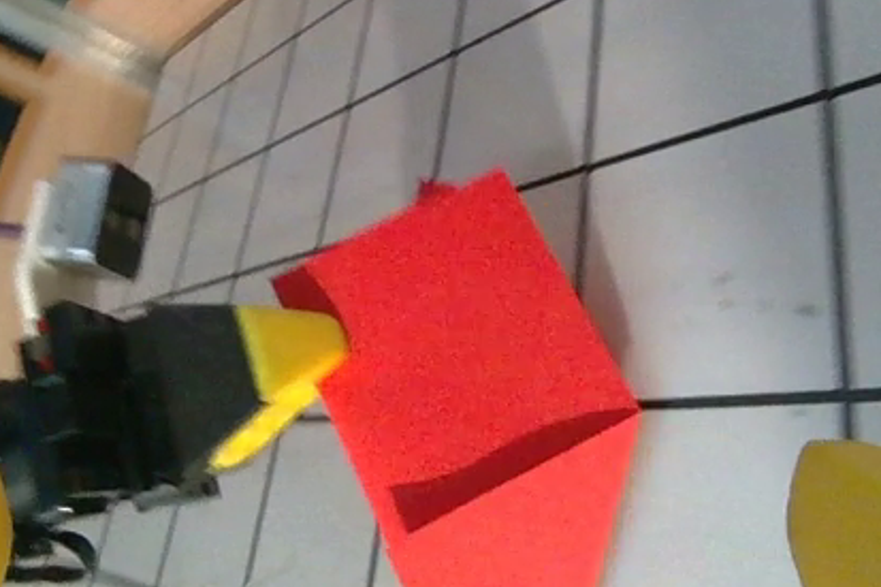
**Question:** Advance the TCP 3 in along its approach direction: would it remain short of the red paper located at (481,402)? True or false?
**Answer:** true

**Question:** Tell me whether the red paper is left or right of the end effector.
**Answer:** right

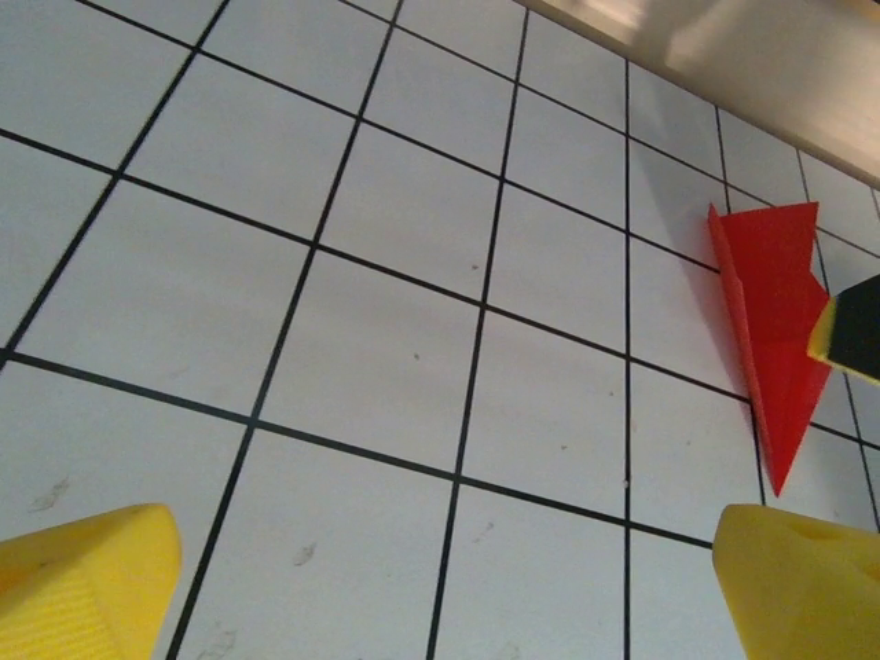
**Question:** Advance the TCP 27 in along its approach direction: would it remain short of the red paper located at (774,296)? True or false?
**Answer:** false

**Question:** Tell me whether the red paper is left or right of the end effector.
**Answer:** right

